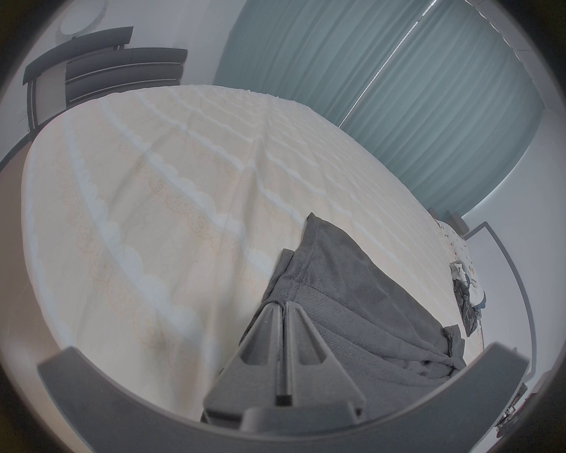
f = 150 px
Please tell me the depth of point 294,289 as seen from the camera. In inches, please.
Estimated at 4.3 in.
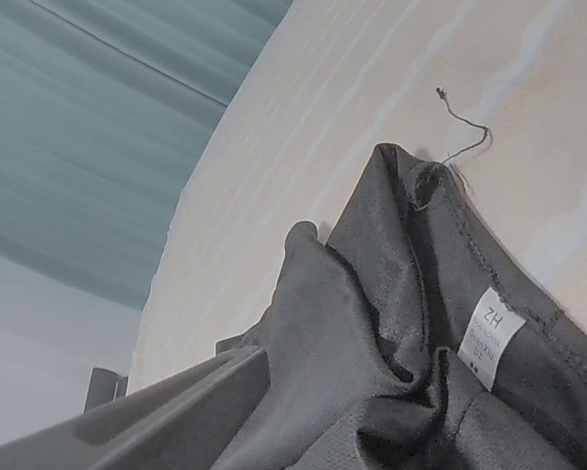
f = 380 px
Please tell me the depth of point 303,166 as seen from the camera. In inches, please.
Estimated at 13.1 in.
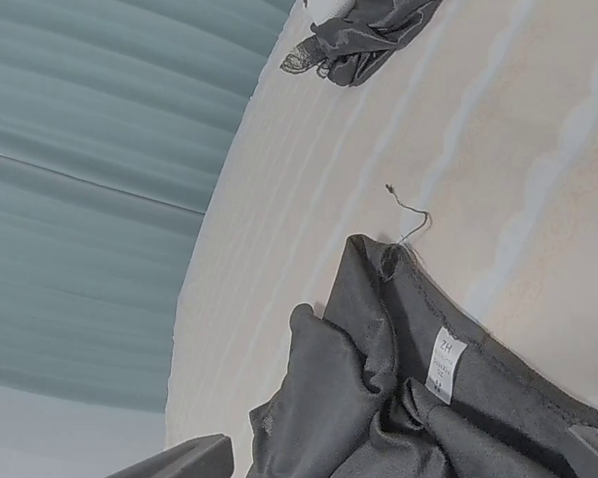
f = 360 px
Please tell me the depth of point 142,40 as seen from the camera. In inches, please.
Estimated at 54.6 in.
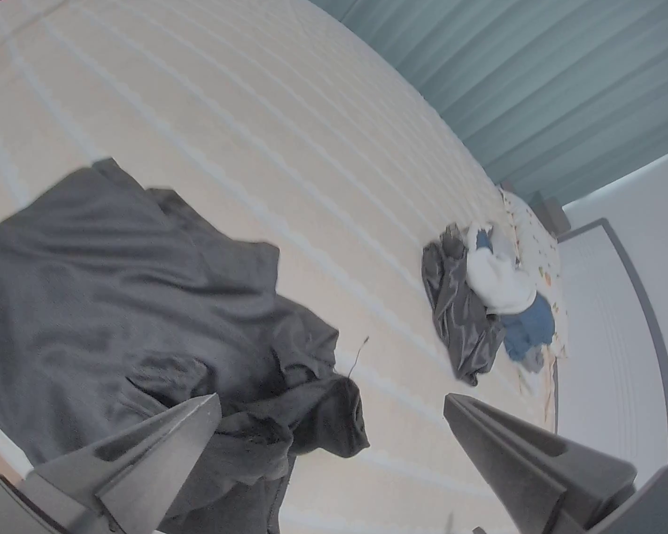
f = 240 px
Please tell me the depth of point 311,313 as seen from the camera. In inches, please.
Estimated at 8.4 in.
